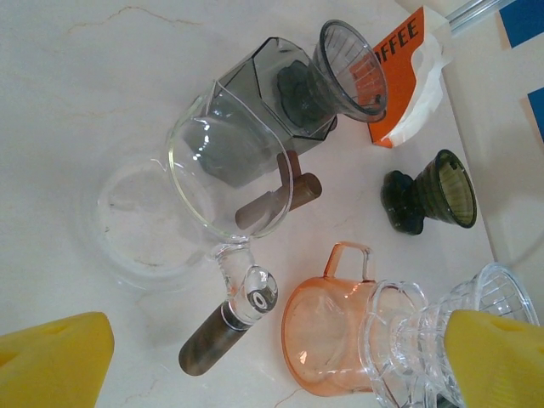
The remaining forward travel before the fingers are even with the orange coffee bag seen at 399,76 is 0.395 m.
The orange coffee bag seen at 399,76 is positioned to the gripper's right.
